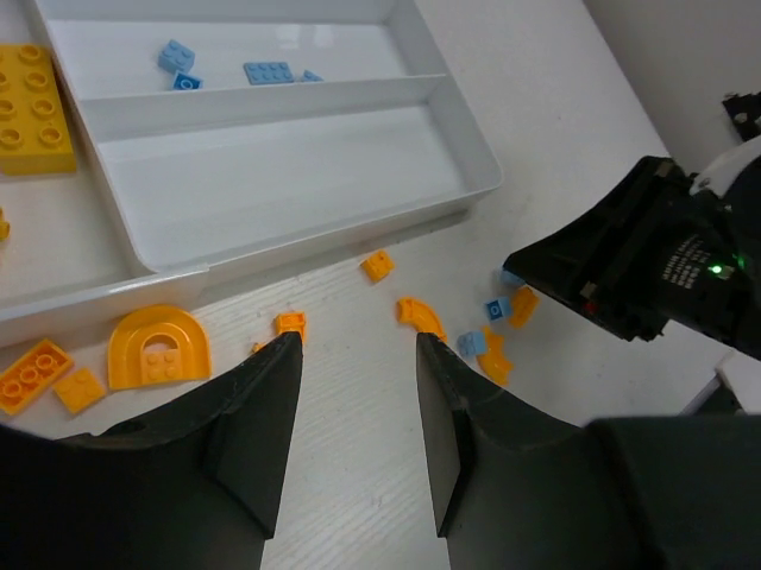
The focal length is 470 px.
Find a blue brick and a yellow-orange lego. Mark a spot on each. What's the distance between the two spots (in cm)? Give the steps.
Blue brick: pixel (259, 71), depth ≈ 31.8 cm
Yellow-orange lego: pixel (36, 141), depth ≈ 22.5 cm
Offset in the image plane ≈ 11.5 cm
Depth offset = 31.8 − 22.5 = 9.3 cm
Distance = √(offset in the image plane² + depth offset²) = √(11.5² + 9.3²) = 14.8 cm
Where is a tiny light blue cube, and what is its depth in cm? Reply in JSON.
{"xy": [497, 309], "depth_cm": 34.6}
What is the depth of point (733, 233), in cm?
17.7
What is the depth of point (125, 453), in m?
0.047
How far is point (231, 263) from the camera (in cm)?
23.6
